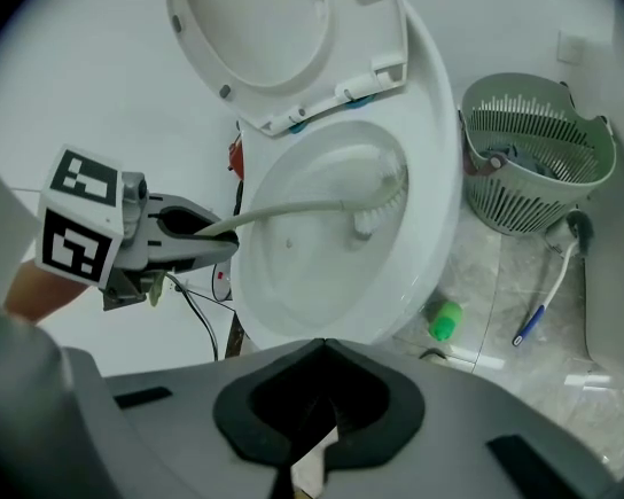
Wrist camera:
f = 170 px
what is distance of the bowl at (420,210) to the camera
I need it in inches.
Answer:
5.7 inches
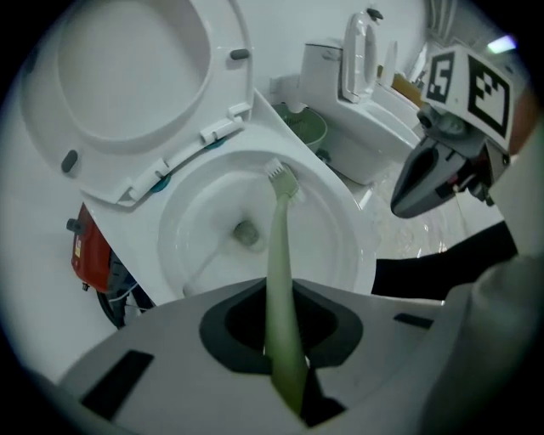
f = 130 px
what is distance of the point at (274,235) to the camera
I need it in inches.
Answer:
4.8 inches
